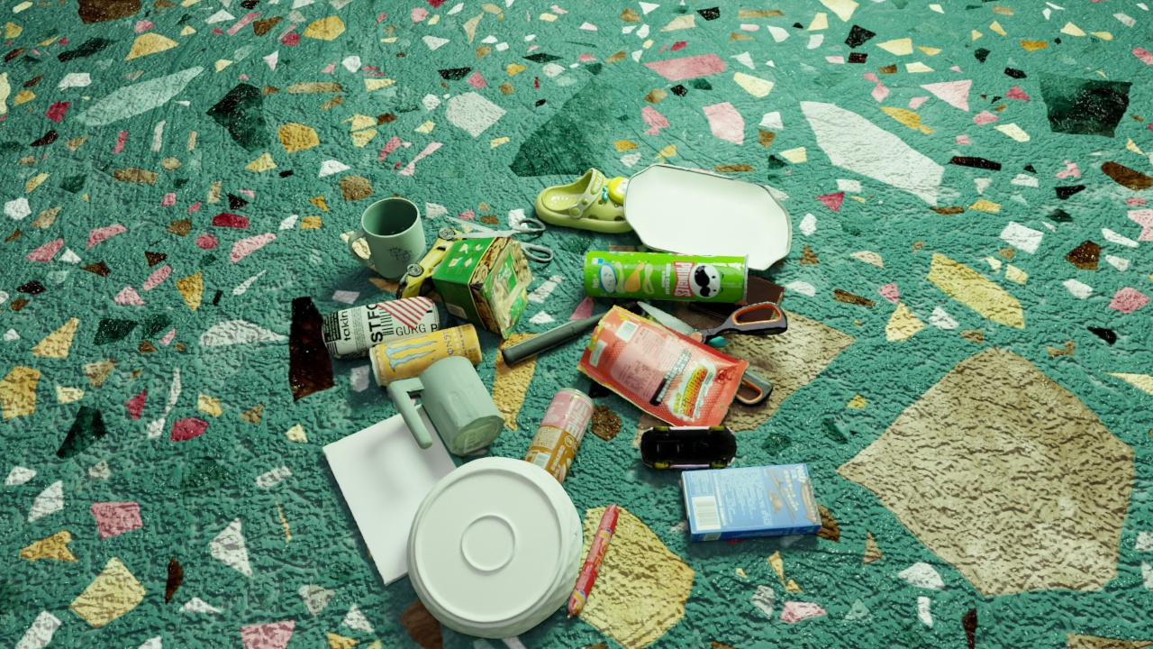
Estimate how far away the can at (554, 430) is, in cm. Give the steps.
Edges: (580, 391), (544, 468)
True span ≈ 10.9 cm
Span in pixels = √((580 - 544)² + (468 - 391)²) = 85 px
Focal length ≈ 830 px
Depth = focal length × true span / span in pixels = 830 × 10.9 / 85 = 106.4 cm
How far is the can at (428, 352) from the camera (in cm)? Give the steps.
Edges: (372, 367), (479, 342)
True span ≈ 15.2 cm
Span in pixels = √((479 - 372)² + (367 - 342)²) = 110 px
Depth = focal length × true span / span in pixels = 830 × 15.2 / 110 = 114.7 cm
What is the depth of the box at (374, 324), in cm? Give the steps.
Edges: (322, 338), (439, 316)
True span ≈ 16.9 cm
Span in pixels = √((439 - 322)² + (338 - 316)²) = 119 px
Depth = focal length × true span / span in pixels = 830 × 16.9 / 119 = 117.9 cm
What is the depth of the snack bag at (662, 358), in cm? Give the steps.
Edges: (589, 341), (731, 403)
True span ≈ 20.9 cm
Span in pixels = √((731 - 589)² + (403 - 341)²) = 155 px
Depth = focal length × true span / span in pixels = 830 × 20.9 / 155 = 111.9 cm
